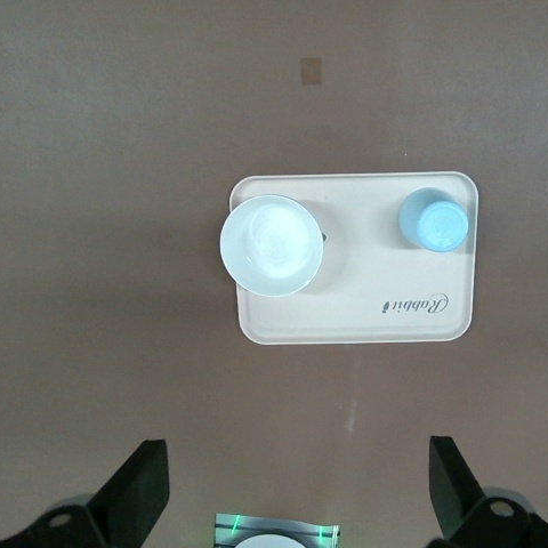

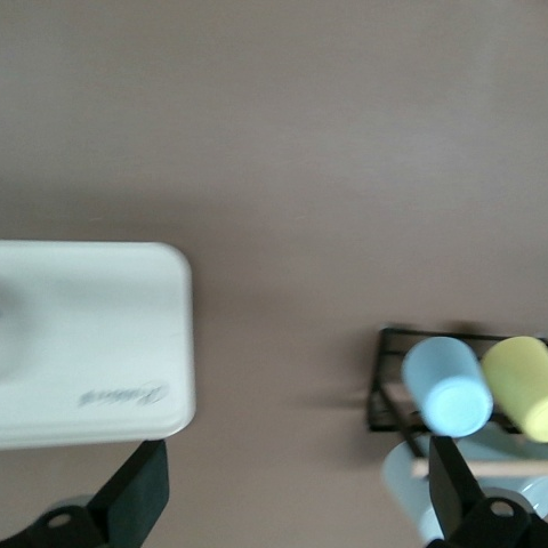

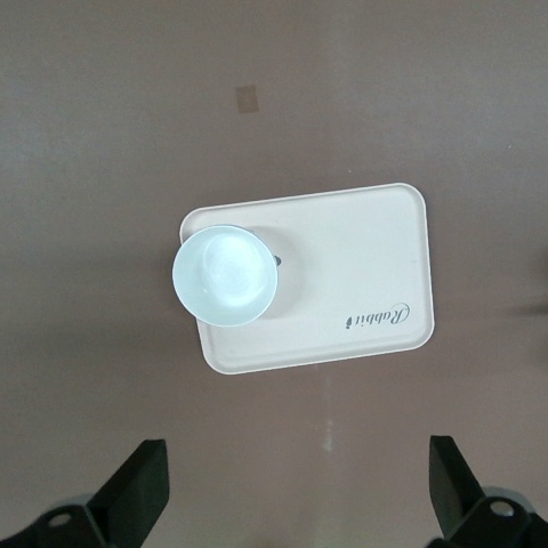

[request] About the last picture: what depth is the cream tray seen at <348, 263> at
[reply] I'd estimate 22.5 inches.
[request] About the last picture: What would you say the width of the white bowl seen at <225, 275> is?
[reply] Looks like 4.7 inches.
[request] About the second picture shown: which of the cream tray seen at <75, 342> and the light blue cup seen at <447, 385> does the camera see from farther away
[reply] It would be the cream tray.
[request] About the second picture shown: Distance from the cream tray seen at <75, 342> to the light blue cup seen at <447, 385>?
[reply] They're about 14.9 inches apart.
